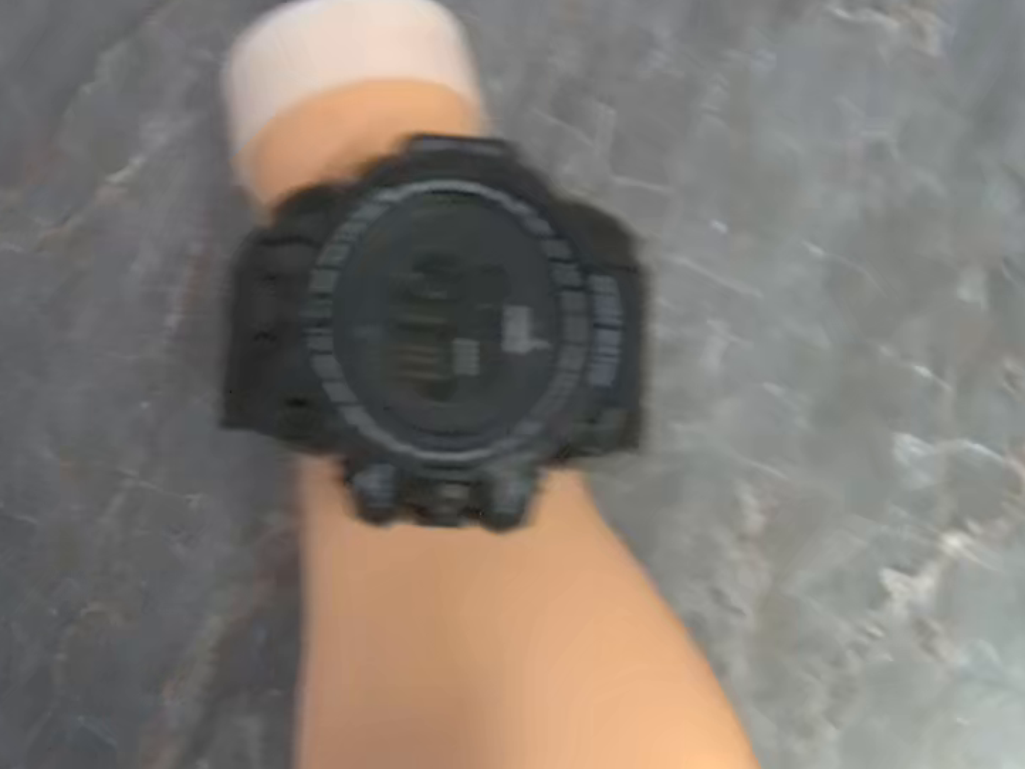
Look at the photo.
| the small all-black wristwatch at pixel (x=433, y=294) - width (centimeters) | 6.1 |
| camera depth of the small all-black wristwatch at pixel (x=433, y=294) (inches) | 5.3 |
